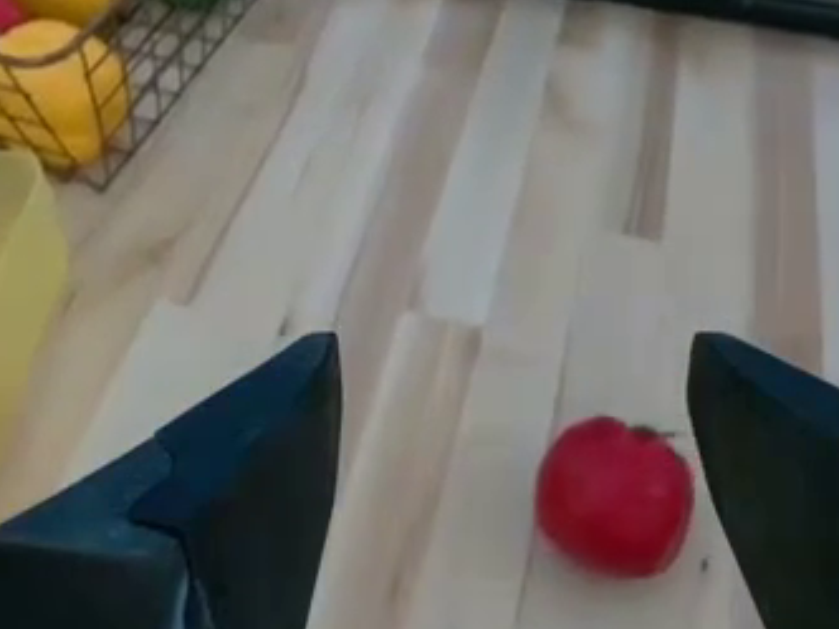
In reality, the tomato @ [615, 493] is 60 mm wide.
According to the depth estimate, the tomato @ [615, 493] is 318 mm from the camera.
